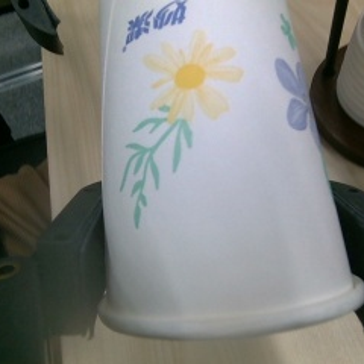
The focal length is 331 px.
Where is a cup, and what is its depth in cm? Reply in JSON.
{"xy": [217, 166], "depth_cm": 5.4}
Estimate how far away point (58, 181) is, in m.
0.224
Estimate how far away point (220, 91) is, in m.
0.056
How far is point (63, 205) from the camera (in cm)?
21.4
